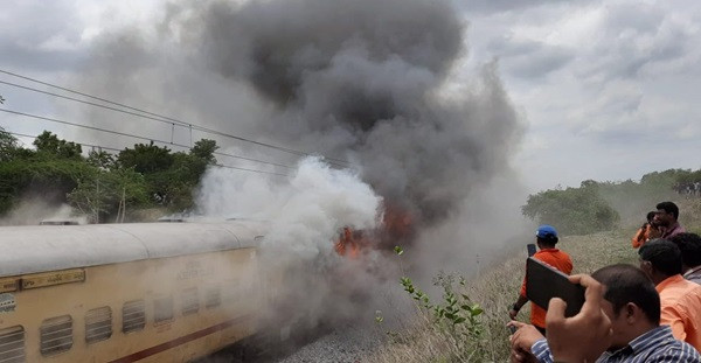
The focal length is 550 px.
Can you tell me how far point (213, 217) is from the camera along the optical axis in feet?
37.4

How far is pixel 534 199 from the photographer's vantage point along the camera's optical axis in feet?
107

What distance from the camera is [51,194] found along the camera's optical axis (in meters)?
29.2

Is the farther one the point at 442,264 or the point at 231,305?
the point at 442,264

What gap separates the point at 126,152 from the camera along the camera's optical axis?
43875mm

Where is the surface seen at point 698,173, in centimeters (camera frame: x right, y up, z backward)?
(3647, 86, -5772)

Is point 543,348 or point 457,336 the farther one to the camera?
point 457,336

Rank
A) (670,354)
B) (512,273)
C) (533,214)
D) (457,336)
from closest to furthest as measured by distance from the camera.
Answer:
(670,354), (457,336), (512,273), (533,214)

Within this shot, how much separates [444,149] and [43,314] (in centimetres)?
1657

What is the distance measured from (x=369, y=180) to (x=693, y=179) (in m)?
51.9

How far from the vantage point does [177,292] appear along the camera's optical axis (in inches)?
308

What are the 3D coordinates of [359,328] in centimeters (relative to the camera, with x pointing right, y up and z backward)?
(19, -320, -1197)

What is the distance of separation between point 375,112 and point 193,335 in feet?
46.9

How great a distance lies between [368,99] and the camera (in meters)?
20.8

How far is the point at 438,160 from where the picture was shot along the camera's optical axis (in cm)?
2055

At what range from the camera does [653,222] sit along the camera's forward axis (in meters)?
5.97

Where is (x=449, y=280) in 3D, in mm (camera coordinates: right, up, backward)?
(1208, -1215, -6730)

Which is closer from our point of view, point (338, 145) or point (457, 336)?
point (457, 336)

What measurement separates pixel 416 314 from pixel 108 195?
24210 mm

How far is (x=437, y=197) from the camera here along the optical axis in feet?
70.2

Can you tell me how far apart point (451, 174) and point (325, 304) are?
1069cm

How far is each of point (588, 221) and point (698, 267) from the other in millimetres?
26957

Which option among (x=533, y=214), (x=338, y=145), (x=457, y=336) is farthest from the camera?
(x=533, y=214)
